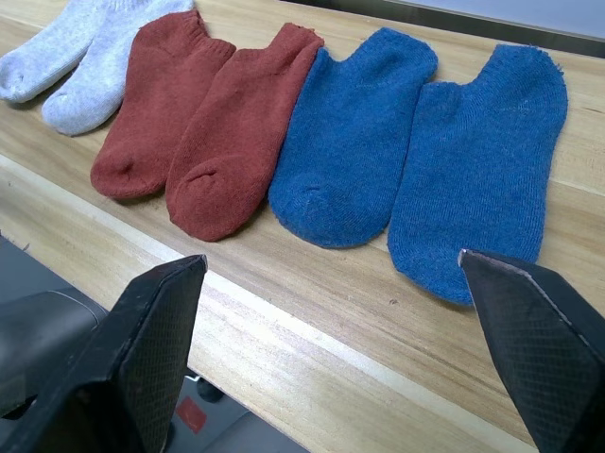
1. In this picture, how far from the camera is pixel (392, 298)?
From where the picture was taken, pixel (392, 298) is about 20.1 cm away.
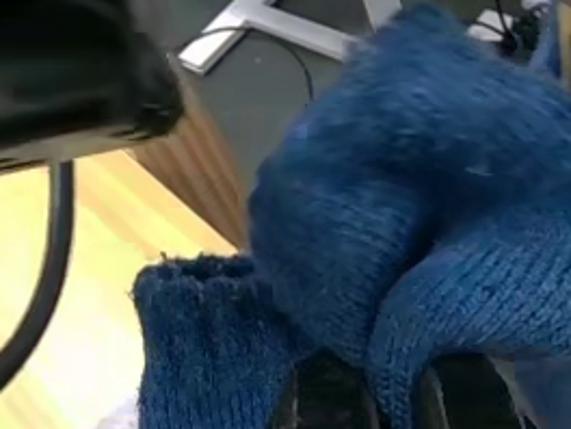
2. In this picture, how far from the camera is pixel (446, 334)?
From where the picture was taken, pixel (446, 334) is about 8.0 cm away.
